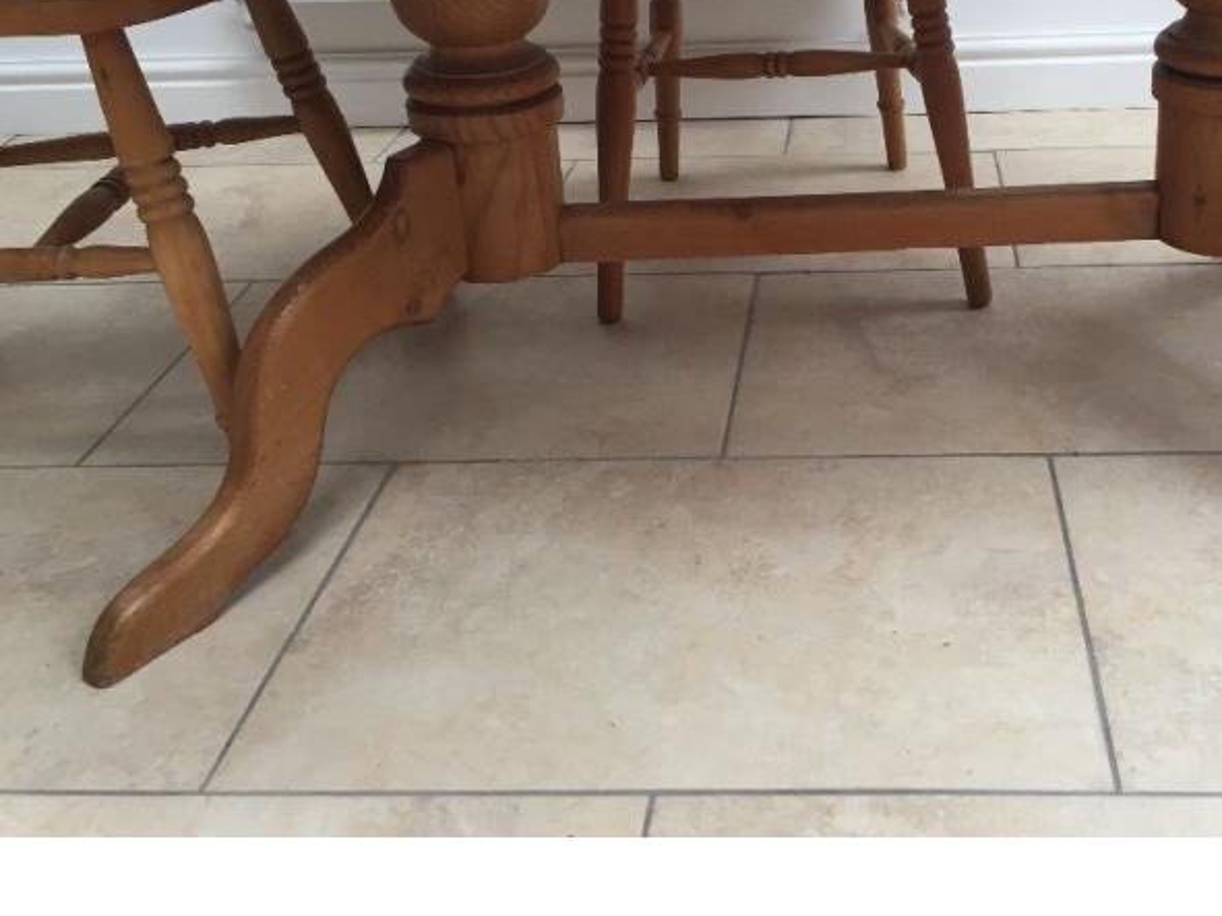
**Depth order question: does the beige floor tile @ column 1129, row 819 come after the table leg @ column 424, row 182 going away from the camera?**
no

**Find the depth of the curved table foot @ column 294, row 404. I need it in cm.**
It's about 182.3 centimetres away.

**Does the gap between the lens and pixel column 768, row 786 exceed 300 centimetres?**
no

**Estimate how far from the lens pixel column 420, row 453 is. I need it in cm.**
It's about 202.5 centimetres away.

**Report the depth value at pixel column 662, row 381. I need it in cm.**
Estimated at 214.3 centimetres.

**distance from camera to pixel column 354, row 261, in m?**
Its depth is about 1.860 metres.

